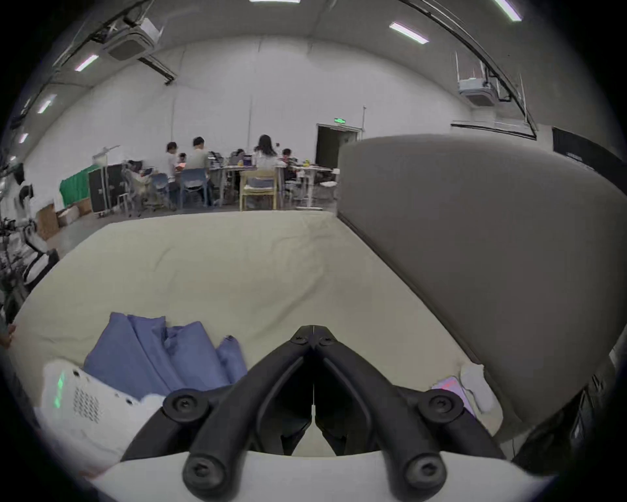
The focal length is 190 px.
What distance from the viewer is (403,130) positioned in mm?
5576

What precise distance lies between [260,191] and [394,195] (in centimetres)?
239.6

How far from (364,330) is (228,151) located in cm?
602.6

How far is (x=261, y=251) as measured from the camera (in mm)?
729

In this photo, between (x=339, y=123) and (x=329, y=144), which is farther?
(x=329, y=144)

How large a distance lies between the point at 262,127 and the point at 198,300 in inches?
229.51

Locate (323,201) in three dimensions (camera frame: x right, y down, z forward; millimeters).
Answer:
(237, -1181, 4285)

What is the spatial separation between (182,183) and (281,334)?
3.146m

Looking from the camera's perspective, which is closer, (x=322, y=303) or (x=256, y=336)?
(x=256, y=336)

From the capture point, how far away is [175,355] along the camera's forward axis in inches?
11.16

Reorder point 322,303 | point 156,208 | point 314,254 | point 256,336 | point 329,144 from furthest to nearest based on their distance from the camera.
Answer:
point 329,144 → point 156,208 → point 314,254 → point 322,303 → point 256,336

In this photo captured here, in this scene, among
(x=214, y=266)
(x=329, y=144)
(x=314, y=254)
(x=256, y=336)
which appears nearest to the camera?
(x=256, y=336)

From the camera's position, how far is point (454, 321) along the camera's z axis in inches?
15.20

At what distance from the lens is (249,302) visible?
1.554ft

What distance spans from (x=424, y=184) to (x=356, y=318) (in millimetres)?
434

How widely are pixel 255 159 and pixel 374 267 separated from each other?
2537 millimetres

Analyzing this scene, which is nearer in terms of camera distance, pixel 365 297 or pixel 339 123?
pixel 365 297

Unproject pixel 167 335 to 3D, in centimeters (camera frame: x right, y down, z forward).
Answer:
(-34.8, 20.0, 32.4)

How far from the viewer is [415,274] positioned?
0.551 meters

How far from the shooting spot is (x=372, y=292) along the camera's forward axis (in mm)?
552

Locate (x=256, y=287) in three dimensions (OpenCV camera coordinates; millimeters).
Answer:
(-170, 108, 529)

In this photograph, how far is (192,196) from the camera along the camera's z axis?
3046 mm

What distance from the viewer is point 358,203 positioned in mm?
929
